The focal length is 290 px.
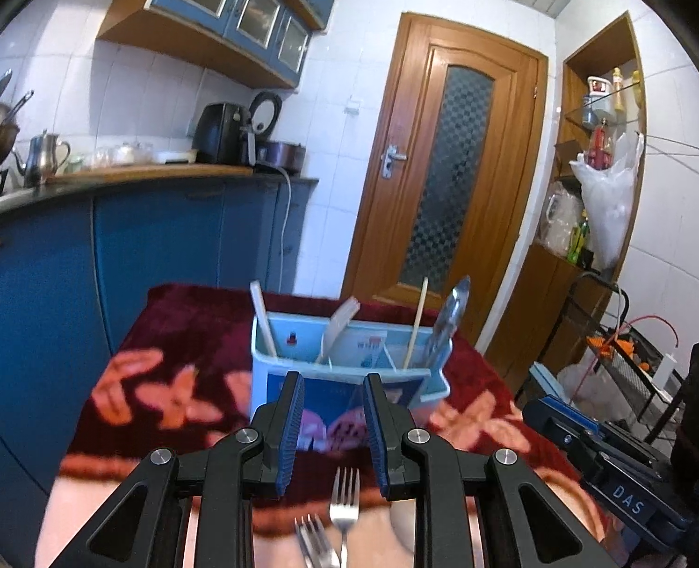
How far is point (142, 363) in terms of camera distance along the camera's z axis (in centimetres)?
27.5

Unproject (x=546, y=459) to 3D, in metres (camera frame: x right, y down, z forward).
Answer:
(0.261, 0.219, 0.256)

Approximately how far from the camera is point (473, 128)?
4.112 ft

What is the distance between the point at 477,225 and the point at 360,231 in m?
0.638

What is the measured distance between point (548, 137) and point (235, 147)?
156.5 cm

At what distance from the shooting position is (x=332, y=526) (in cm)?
16.7

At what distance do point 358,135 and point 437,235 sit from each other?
2.245 feet

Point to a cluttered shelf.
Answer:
(592, 117)

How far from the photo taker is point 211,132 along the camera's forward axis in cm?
96.9

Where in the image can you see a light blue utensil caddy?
(342,360)

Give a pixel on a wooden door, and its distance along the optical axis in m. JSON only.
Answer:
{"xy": [454, 172], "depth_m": 1.356}

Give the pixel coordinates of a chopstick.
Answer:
[417,320]

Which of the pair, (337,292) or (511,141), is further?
(337,292)

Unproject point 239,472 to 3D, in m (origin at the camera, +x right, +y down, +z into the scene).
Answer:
(-0.028, 0.047, 0.057)

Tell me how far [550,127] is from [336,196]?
1300mm

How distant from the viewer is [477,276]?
1.488 m

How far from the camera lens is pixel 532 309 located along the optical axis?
3.555 feet

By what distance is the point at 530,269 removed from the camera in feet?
3.900

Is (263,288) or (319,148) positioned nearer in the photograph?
(263,288)

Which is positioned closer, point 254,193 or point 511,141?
point 254,193

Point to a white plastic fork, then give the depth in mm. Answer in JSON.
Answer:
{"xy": [339, 320], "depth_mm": 242}

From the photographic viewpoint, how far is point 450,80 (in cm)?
118.8

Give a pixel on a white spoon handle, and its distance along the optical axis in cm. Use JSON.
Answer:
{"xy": [262, 313], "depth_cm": 23.3}
